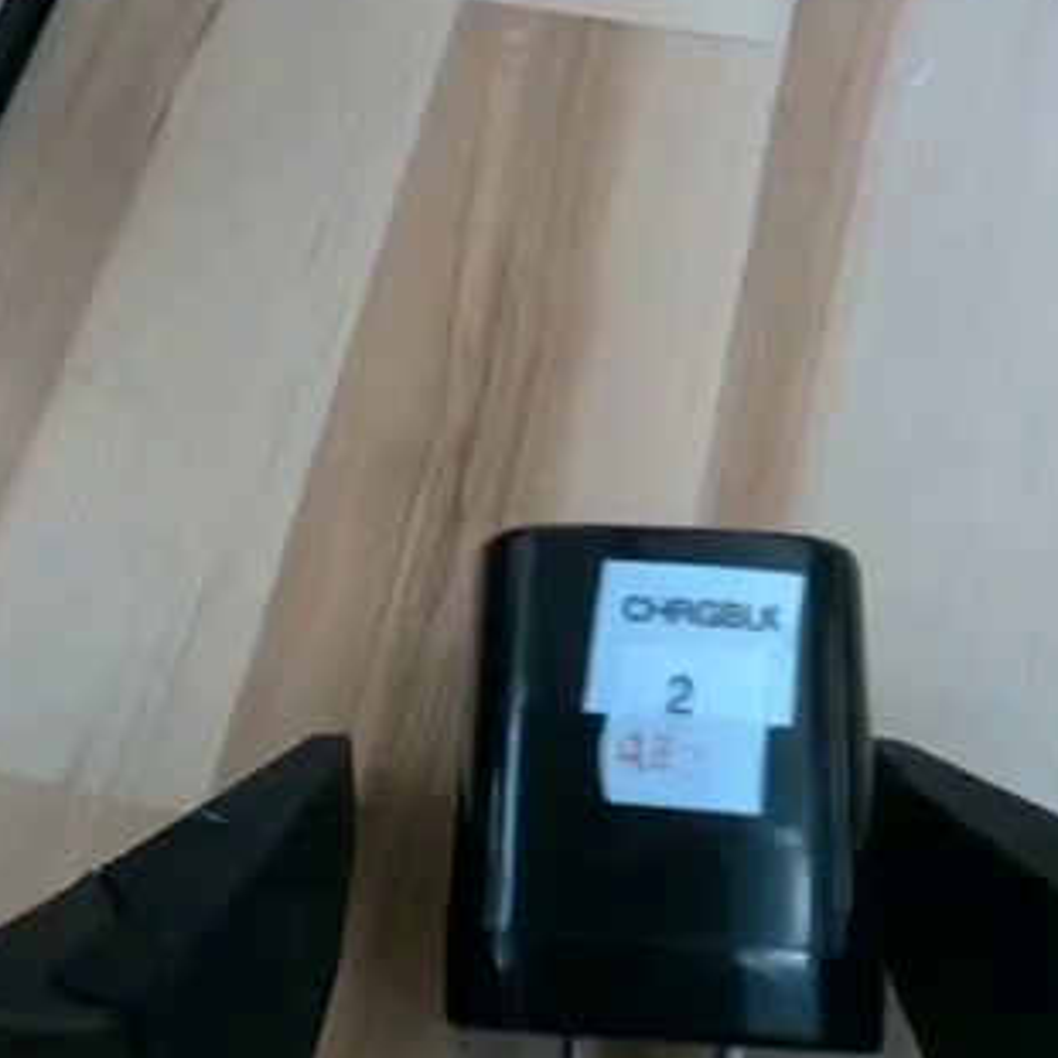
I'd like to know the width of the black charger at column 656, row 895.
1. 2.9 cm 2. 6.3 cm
1.

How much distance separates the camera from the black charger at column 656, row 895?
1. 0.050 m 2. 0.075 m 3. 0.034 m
2.

